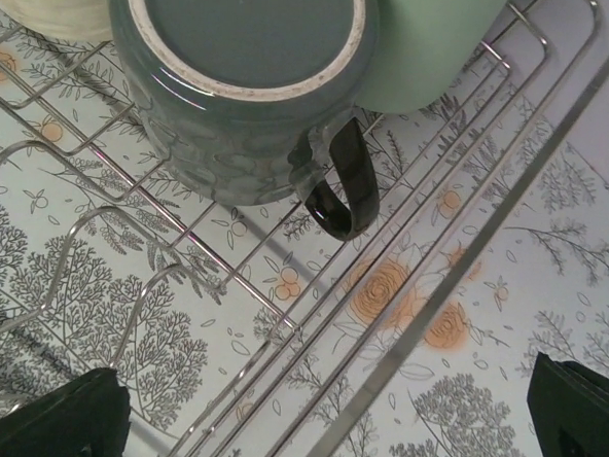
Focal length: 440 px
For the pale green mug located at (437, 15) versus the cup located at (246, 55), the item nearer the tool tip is the cup.
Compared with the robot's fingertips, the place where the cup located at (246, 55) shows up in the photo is higher.
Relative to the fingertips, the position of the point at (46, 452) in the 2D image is lower.
